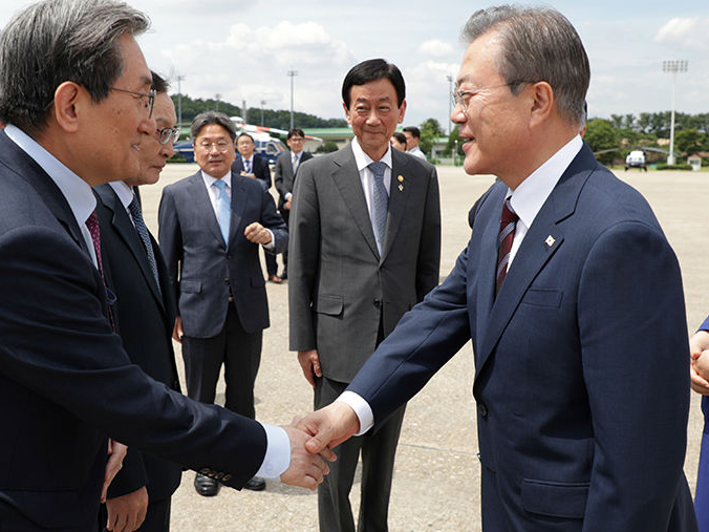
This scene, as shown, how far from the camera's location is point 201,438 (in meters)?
1.93

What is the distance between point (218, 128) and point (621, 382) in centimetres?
416

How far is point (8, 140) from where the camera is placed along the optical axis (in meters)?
1.82

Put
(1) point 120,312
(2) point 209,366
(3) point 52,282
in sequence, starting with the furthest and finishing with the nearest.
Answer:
(2) point 209,366 > (1) point 120,312 > (3) point 52,282

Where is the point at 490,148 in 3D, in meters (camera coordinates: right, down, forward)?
(0.34, -0.30, 2.09)

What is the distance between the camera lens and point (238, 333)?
5330mm

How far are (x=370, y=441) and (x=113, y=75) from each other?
2604mm

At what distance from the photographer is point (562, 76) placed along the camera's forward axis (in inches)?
80.3

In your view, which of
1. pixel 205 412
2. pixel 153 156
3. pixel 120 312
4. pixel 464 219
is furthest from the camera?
pixel 464 219

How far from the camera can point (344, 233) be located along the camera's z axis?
13.8ft

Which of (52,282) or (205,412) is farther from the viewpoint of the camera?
(205,412)

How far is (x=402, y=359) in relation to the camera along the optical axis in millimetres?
2583

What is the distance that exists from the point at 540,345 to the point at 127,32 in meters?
1.21

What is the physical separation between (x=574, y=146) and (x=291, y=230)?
2.56 m

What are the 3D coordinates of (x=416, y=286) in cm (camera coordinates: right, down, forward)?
(33, 11, 438)

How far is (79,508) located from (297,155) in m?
15.7

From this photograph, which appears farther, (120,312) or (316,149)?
(316,149)

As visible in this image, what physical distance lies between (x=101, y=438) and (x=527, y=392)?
40.5 inches

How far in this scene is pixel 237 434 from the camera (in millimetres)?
2023

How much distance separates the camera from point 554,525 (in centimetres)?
196

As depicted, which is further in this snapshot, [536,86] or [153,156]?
[153,156]

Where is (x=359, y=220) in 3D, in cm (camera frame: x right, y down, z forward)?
(2, -23, 416)

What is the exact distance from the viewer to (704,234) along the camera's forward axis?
17.4 metres
